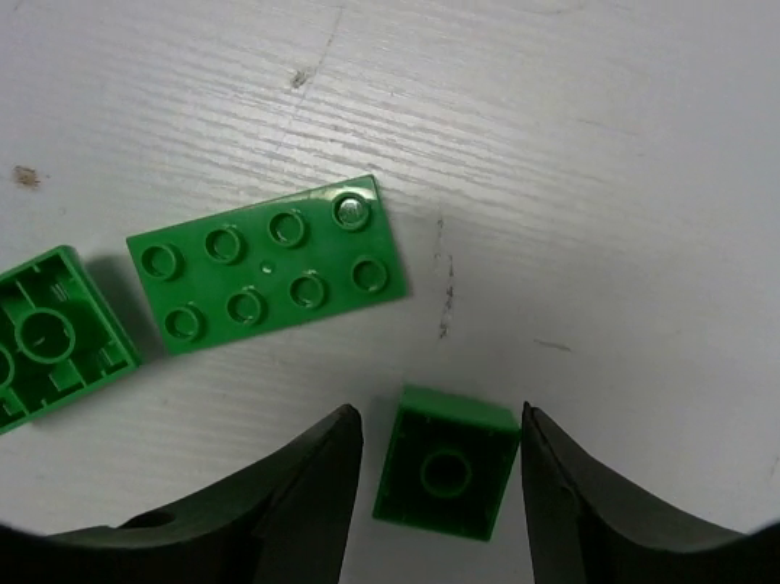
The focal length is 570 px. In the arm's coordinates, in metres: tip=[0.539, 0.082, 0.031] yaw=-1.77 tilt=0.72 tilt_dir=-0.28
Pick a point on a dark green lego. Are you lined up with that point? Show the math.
Dark green lego: at (455, 442)
Spot straight below the gripper: (440, 419)
Gap right in the image ≈ 0.004 m
Gap up in the image ≈ -0.004 m
Image right, in the arm's axes = (cos(yaw), sin(yaw)) = (cos(-1.77), sin(-1.77)) = (-0.198, -0.980)
Image up, in the arm's axes = (-sin(yaw), cos(yaw)) = (0.980, -0.198)
Move = gap right * image right + gap up * image up = 0.004 * (-0.198, -0.980) + (-0.004) * (0.980, -0.198) = (-0.005, -0.003) m
Goal = tip + move = (0.539, 0.082) + (-0.005, -0.003) = (0.534, 0.079) m
Distance to move = sqrt((-0.005)^2 + (-0.003)^2) = 0.006 m
Lined up (within 0.02 m)? 0.006 < 0.02, so yes
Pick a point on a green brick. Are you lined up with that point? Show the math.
Green brick: at (65, 347)
Spot straight below the gripper: (440, 419)
Gap right in the image ≈ -0.089 m
Gap up in the image ≈ 0.021 m
Image right, in the arm's axes = (cos(yaw), sin(yaw)) = (cos(-1.77), sin(-1.77)) = (-0.198, -0.980)
Image up, in the arm's axes = (-sin(yaw), cos(yaw)) = (0.980, -0.198)
Move = gap right * image right + gap up * image up = -0.089 * (-0.198, -0.980) + 0.021 * (0.980, -0.198) = (0.038, 0.083) m
Goal = tip + move = (0.539, 0.082) + (0.038, 0.083) = (0.577, 0.165) m
Distance to move = sqrt(0.038^2 + 0.083^2) = 0.091 m
Lined up (within 0.02 m)? 0.091 >= 0.02, so no
